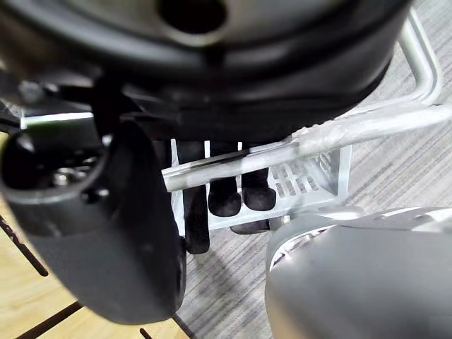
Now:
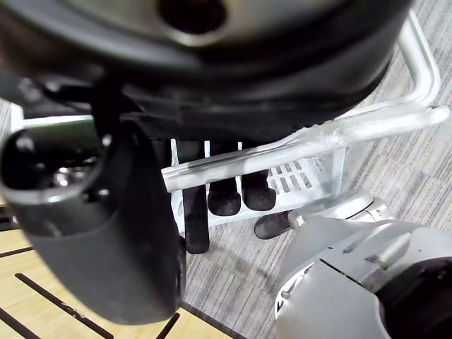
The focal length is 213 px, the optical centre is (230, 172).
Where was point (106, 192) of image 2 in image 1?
on the gripper
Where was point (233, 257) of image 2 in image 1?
hidden
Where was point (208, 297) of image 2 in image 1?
hidden
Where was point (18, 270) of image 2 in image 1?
out of view
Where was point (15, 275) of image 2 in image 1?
out of view
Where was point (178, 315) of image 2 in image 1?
hidden
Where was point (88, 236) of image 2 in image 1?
on the gripper
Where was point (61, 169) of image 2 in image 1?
moved
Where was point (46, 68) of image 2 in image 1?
on the gripper
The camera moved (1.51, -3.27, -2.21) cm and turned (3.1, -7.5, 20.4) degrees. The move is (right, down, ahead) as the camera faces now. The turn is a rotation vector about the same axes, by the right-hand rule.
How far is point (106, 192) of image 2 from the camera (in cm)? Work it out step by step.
Same point in image 1: it moves with the camera, so can't triangulate
Depth by eye ≈ 4.3 cm
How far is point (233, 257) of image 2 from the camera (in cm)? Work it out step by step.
Same point in image 1: hidden, so can't triangulate
Depth by eye ≈ 70.5 cm
